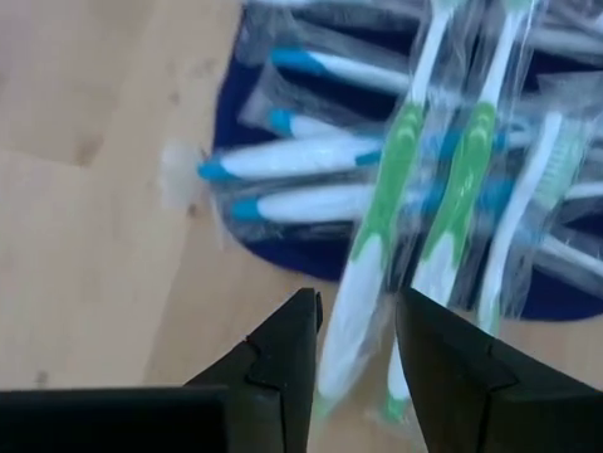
Range to the spot at (x=447, y=81) (centimetres)? Answer in a sentence. The spot at (x=447, y=81) appears at a camera distance of 15.7 centimetres.
So which is further, the spot at (x=537, y=203) or the spot at (x=9, y=217)? Answer in a sentence. Of the spot at (x=537, y=203) and the spot at (x=9, y=217), the one farther from the camera is the spot at (x=9, y=217).
The spot at (x=525, y=20) is how far from the camera (centimetres)? Answer in a sentence. The photo places the spot at (x=525, y=20) at a depth of 16.3 centimetres.
distance from camera to the spot at (x=452, y=24) (centimetres)? Answer in a sentence. The depth of the spot at (x=452, y=24) is 16.2 centimetres.
Between the spot at (x=537, y=203) and the spot at (x=19, y=378), how far is it (centimetres)? Answer in a sentence. From the spot at (x=19, y=378) to the spot at (x=537, y=203) it is 20.3 centimetres.
